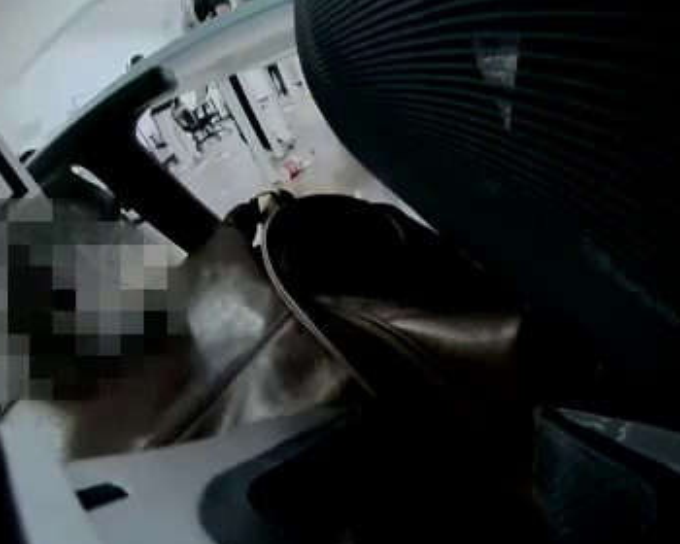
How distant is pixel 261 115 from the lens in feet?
6.465

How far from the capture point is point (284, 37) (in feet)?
1.847

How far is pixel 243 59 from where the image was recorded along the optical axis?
2.034 ft

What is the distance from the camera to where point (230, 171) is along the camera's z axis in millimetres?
2550

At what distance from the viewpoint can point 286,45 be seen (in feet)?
2.064

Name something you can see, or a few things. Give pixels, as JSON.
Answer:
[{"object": "bag", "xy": [379, 302]}]

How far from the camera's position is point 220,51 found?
52.5cm
